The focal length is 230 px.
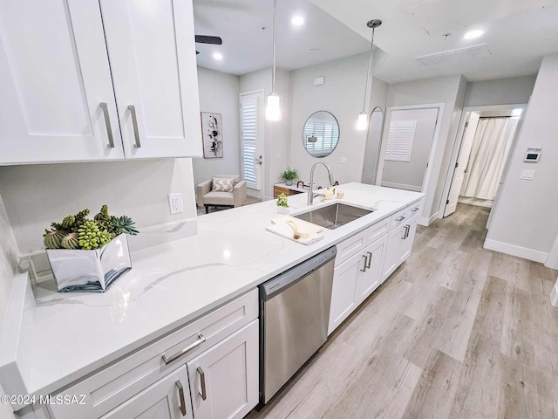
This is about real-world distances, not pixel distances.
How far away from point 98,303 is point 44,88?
730 millimetres

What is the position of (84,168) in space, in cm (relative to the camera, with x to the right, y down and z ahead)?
(-87, -19, 102)

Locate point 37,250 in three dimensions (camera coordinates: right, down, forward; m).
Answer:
(-1.02, 0.17, 0.96)

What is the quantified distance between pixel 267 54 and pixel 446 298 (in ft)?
14.0

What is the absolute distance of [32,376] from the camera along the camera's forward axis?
58 cm

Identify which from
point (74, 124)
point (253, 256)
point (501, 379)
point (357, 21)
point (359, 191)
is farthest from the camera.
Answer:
point (359, 191)

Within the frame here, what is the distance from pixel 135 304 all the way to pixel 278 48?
3935mm

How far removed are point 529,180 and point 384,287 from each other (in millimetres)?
2464

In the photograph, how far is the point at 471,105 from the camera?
12.8 feet

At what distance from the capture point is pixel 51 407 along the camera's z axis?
0.59 meters

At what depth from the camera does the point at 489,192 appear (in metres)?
5.70

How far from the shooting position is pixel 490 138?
5.54 m

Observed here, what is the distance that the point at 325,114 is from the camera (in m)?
4.25

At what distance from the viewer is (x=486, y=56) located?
2699mm

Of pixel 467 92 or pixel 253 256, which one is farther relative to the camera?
pixel 467 92

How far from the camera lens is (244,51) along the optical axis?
3.73m

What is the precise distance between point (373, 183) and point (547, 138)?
2.22 m

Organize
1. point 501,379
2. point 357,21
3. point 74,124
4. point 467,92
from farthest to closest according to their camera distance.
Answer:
1. point 467,92
2. point 357,21
3. point 501,379
4. point 74,124

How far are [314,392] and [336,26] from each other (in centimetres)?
371

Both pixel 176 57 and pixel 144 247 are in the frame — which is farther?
pixel 144 247

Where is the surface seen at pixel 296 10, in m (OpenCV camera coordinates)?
(0.20, -2.17, 2.49)

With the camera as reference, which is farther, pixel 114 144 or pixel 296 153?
pixel 296 153

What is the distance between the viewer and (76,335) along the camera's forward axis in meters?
0.71
